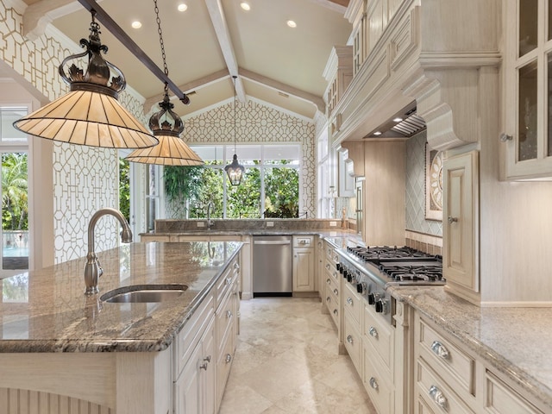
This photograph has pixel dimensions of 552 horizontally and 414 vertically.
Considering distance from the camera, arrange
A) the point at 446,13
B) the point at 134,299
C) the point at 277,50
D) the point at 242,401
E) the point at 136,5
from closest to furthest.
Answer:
the point at 446,13, the point at 134,299, the point at 242,401, the point at 136,5, the point at 277,50

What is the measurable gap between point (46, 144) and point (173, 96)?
3.28m

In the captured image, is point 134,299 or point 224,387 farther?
point 224,387

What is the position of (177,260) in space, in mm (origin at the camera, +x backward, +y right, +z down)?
(-2229, -672, 367)

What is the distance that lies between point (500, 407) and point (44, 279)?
6.52ft

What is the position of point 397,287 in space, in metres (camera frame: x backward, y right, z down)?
(-1.53, 0.57, 0.38)

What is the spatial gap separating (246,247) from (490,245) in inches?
139

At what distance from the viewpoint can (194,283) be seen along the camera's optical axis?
5.26 ft

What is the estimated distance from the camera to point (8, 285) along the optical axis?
1561 mm

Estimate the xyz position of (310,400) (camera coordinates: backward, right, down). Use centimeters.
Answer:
(-221, 23, 131)

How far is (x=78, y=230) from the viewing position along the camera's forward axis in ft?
14.3

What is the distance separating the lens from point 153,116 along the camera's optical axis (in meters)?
2.12

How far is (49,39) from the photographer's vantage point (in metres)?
3.81

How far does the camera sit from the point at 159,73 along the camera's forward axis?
1968mm

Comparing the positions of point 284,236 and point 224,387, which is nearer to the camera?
point 224,387

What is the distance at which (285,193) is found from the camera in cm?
802

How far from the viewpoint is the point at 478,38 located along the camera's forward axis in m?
1.27

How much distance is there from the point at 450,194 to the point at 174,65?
5.35 metres

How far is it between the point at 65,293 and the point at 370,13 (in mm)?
2474

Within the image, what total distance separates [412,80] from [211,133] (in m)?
6.95

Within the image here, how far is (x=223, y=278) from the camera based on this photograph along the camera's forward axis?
85.6 inches

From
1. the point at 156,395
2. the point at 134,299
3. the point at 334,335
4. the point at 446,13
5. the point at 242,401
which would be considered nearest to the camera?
the point at 156,395

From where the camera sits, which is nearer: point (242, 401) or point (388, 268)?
point (388, 268)
